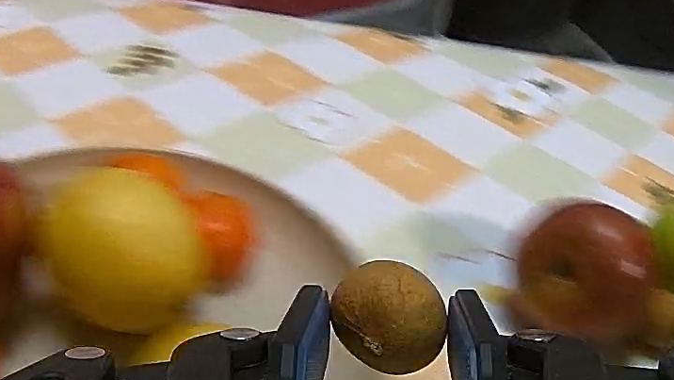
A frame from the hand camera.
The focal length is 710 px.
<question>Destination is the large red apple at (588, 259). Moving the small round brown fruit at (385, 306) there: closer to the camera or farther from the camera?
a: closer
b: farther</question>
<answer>b</answer>
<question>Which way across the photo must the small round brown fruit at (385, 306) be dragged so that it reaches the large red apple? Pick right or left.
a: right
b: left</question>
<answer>a</answer>
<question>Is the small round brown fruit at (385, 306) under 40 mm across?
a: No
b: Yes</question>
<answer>b</answer>
